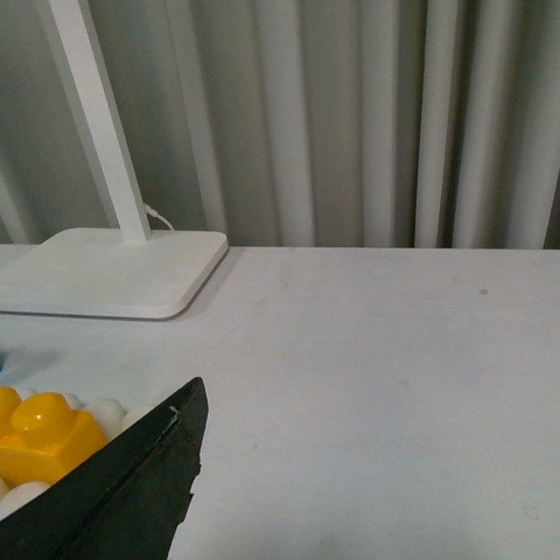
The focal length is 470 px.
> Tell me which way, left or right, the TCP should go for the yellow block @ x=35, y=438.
Left, judging by the image.
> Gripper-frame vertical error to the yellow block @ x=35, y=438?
You'd move 10.9cm down.
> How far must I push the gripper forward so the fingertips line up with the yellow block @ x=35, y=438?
The yellow block @ x=35, y=438: 8.3cm.
